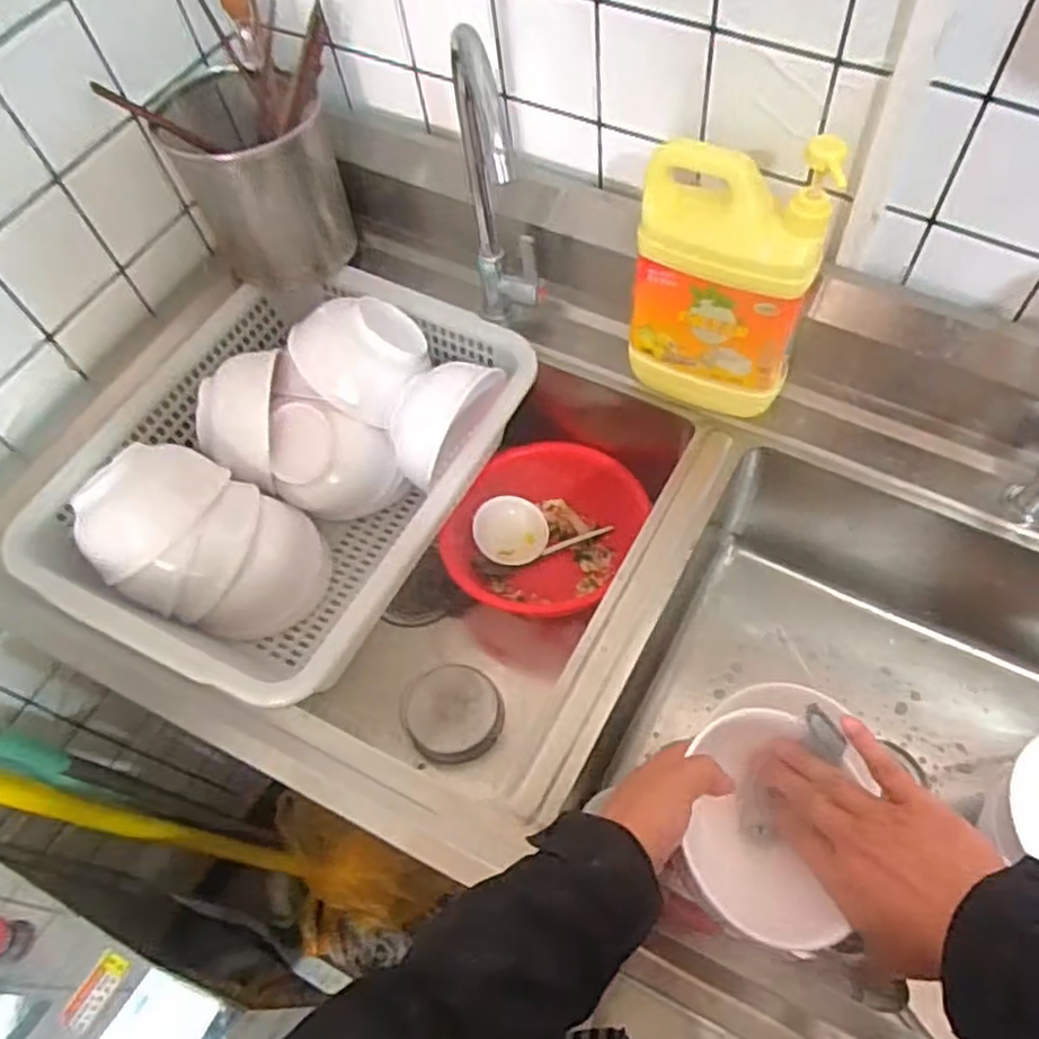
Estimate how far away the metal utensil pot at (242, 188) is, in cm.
80.1
